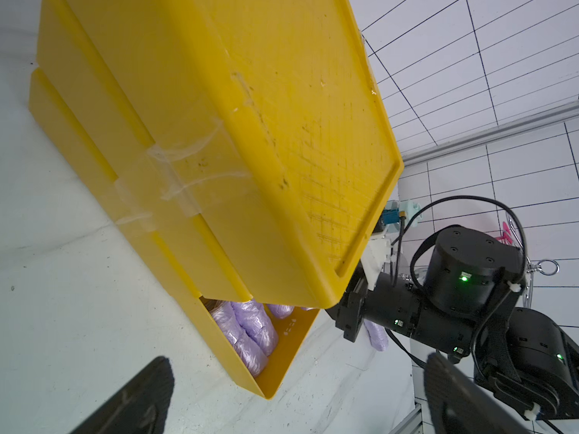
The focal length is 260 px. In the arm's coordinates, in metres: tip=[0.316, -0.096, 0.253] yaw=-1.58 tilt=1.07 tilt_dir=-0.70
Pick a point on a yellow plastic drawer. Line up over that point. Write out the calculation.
Yellow plastic drawer: pixel (260, 152)
Going straight down, the gripper lands at: (101, 323)
Offset right in the image: about -0.009 m (measured parallel to the ground, though from here the point appears right of the landing spot)
Offset up in the image: about 0.081 m
Image right, in the arm's axes = (cos(yaw), sin(yaw)) = (cos(-1.58), sin(-1.58)) = (-0.009, -1.000)
Image up, in the arm's axes = (-sin(yaw), cos(yaw)) = (1.000, -0.009)
Move = offset right * image right + offset up * image up = -0.009 * (-0.009, -1.000) + 0.081 * (1.000, -0.009) = (0.081, 0.008) m
Target = tip + move = (0.316, -0.096) + (0.081, 0.008) = (0.397, -0.088) m
Distance to move = sqrt(0.081^2 + 0.008^2) = 0.081 m
Lined up before moving (within 0.02 m)? 0.081 >= 0.02, so no
